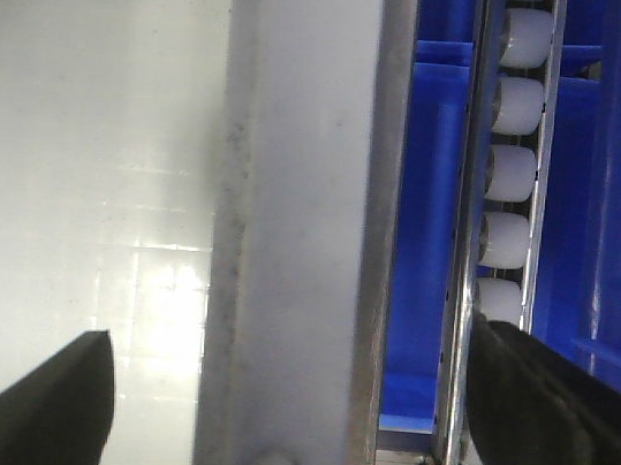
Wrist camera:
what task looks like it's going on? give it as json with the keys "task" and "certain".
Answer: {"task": "moving the gripper near a roller track, exact goal unclear", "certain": false}
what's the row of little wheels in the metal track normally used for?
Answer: letting things slide along easily
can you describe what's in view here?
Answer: a blurry grey strip runs down the middle, with a pale, lightly speckled surface to its left. on the right there's a metal track holding a row of whitish rollers, with bright blue surfaces around it. two dark, out-of-focus gripper tips show at the bottom corners.
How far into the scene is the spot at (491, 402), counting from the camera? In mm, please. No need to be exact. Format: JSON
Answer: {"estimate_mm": 117}
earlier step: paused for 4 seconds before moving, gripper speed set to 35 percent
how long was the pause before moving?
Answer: 4 seconds
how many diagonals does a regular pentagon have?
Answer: five
